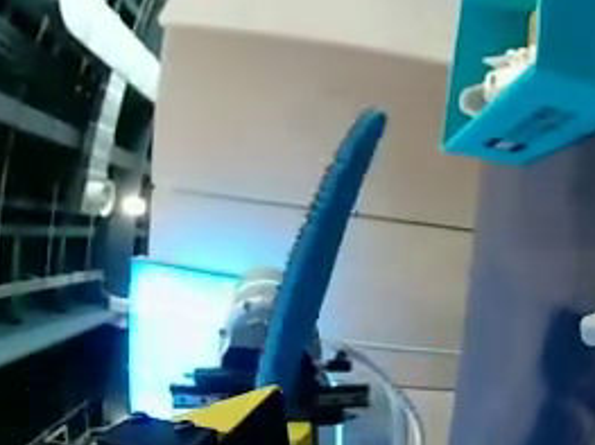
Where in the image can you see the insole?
[308, 267]

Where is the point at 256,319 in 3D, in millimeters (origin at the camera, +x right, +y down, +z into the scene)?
(-35, 77, 384)

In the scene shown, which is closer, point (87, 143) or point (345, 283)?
point (345, 283)

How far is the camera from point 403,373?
1.97 meters

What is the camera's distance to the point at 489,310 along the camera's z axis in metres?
0.79

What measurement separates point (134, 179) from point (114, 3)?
270.1 cm

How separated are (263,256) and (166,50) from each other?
3.091 feet

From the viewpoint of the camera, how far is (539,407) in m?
0.54

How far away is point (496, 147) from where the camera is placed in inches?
25.48

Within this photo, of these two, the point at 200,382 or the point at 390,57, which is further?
the point at 390,57

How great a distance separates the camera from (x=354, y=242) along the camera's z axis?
78.72 inches

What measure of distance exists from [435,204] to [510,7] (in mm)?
1292

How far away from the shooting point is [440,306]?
1.96 metres

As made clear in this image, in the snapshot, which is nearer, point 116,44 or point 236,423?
point 236,423

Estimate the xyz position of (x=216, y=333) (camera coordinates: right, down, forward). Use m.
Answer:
(-0.334, 0.419, 1.817)

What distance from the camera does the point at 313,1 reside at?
1741 millimetres

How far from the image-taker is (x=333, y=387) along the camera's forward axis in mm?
315

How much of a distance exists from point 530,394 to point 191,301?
144.2 centimetres
